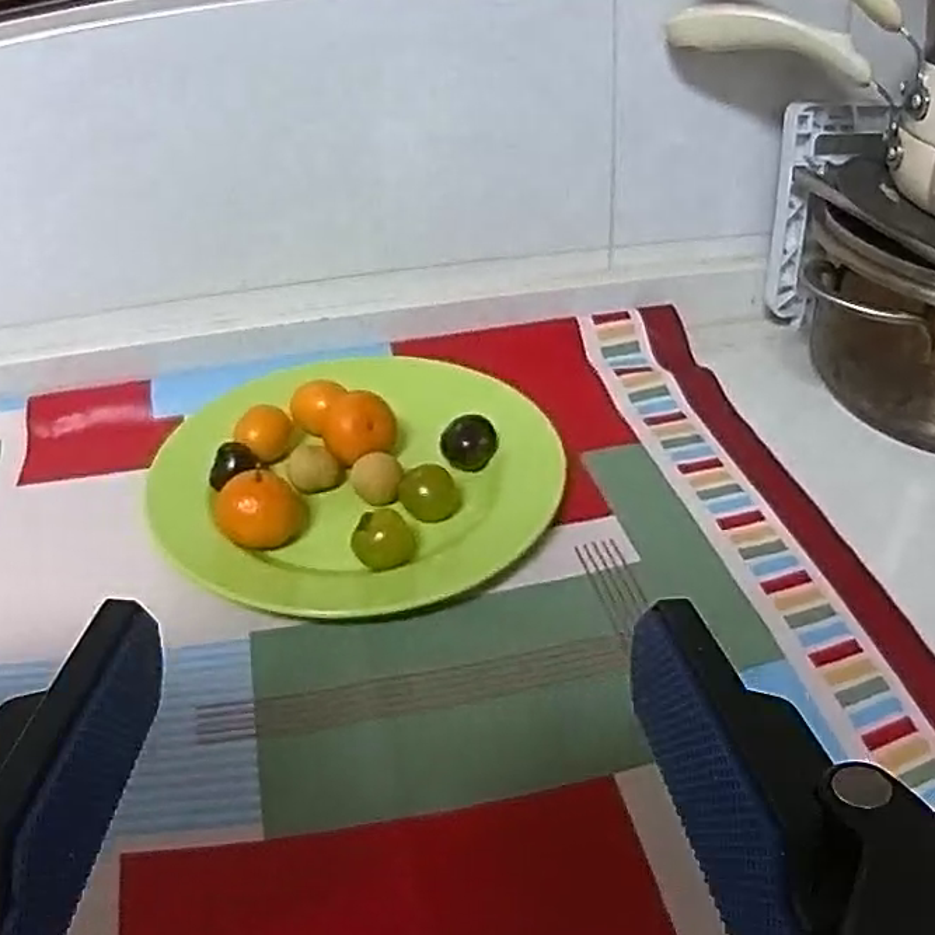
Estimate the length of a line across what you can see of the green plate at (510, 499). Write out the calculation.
Real size ≈ 21.5 cm
Edge pixels: (147, 500), (565, 476)
Size in pixels = √((565 - 147)² + (500 - 476)²) = 419 px
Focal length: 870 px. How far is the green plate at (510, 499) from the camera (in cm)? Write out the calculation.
Depth = focal length × real size / size in pixels = 870 × 21.5 / 419 = 44.6 cm
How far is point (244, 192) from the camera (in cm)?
51.6
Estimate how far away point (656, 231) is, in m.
0.57
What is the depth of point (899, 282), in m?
0.41
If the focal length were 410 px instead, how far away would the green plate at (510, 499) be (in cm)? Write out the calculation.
Depth = focal length × real size / size in pixels = 410 × 21.5 / 419 = 21.0 cm
